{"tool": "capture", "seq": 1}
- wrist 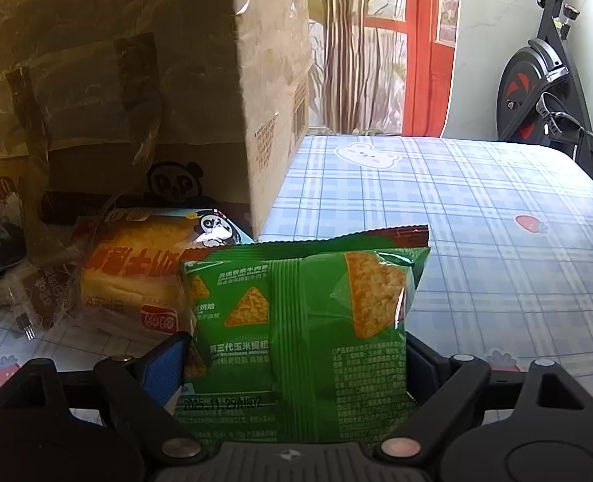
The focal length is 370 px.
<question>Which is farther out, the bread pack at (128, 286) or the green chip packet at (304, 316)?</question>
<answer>the bread pack</answer>
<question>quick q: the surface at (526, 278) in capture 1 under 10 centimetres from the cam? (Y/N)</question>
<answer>N</answer>
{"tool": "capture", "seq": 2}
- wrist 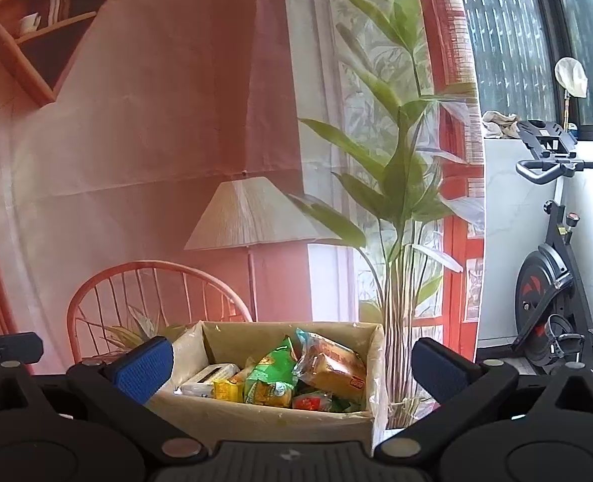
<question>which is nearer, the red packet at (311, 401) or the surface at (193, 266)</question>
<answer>the red packet at (311, 401)</answer>
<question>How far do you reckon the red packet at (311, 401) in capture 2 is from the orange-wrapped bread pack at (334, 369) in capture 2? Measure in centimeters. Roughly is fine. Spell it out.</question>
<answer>five centimetres</answer>
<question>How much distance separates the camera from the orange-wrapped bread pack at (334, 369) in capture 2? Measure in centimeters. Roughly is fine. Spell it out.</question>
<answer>forty-four centimetres</answer>
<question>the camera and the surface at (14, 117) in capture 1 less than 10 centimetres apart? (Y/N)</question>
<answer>N</answer>
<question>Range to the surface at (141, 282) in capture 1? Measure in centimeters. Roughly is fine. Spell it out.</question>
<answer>eighteen centimetres</answer>
